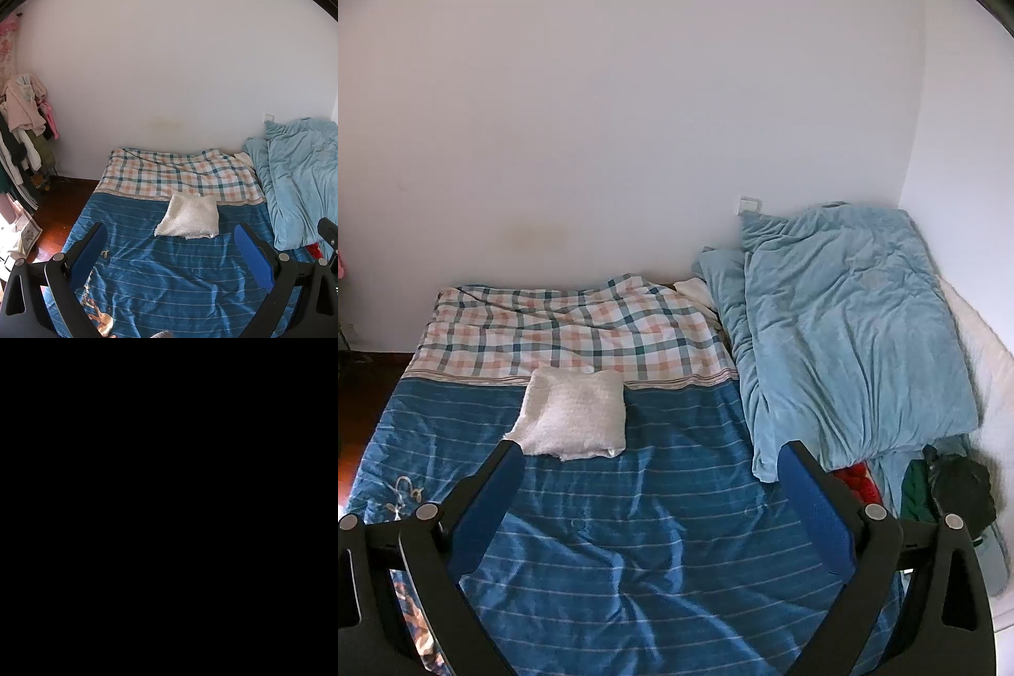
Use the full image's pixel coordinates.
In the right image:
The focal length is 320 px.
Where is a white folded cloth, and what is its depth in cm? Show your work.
Position in the image: (574, 419)
Edges: (519, 413), (626, 416)
Span in pixels = √((626 − 519)² + (416 − 413)²) = 107 px
Real span ≈ 26.6 cm
Distance from the camera = focal length × real span ÷ span in pixels = 320 × 26.6 ÷ 107 = 79.6 cm
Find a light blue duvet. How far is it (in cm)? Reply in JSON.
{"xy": [845, 332], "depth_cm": 79.0}
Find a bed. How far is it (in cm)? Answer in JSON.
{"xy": [631, 520], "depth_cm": 62.7}
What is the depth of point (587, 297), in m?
1.19
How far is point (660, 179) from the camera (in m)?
0.98
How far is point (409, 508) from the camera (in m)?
0.57
